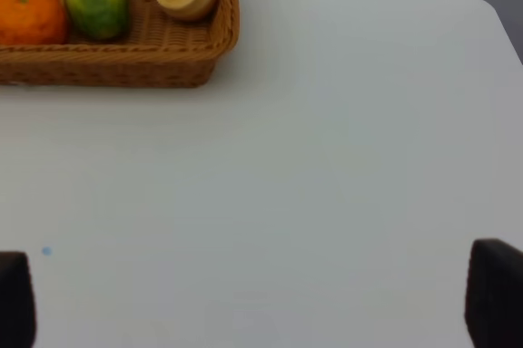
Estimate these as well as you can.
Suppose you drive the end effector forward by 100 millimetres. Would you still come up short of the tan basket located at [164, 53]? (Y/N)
Y

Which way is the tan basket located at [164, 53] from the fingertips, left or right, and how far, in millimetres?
60 millimetres to the left

